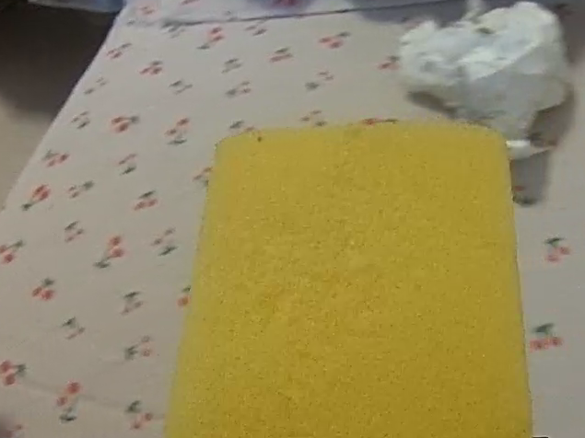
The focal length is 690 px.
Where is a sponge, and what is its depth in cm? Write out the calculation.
Pixel: (350, 425)
Edge pixels: (180, 351), (523, 351)
Size in the image = 523 - 180 = 343 px
True size ≈ 4.7 cm
Distance = focal length * true size / size in the image = 690 * 4.7 / 343 = 9.5 cm
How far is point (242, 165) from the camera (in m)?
0.11
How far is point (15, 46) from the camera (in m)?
1.08
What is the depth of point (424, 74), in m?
0.33
